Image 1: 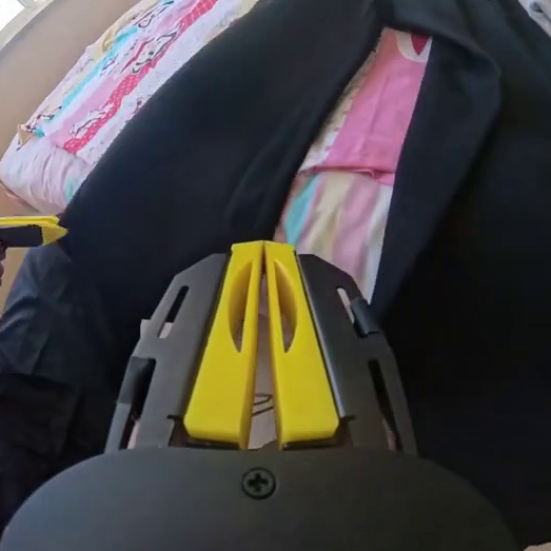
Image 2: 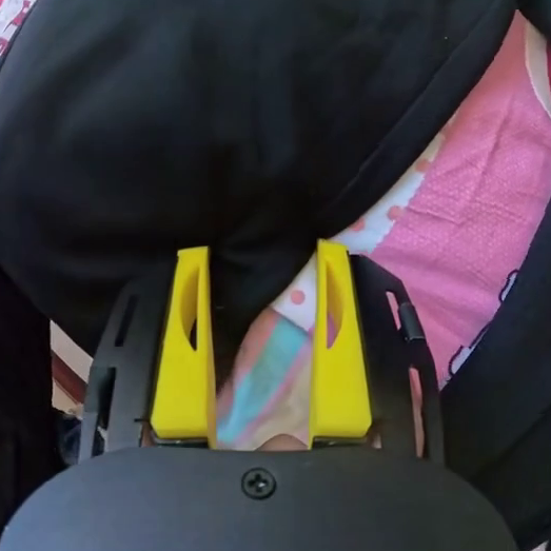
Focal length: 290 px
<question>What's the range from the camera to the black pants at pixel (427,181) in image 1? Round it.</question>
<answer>21 cm</answer>
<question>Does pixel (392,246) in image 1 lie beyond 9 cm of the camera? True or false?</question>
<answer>True</answer>
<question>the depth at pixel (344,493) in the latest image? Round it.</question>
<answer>4 cm</answer>
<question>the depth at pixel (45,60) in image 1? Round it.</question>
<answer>94 cm</answer>
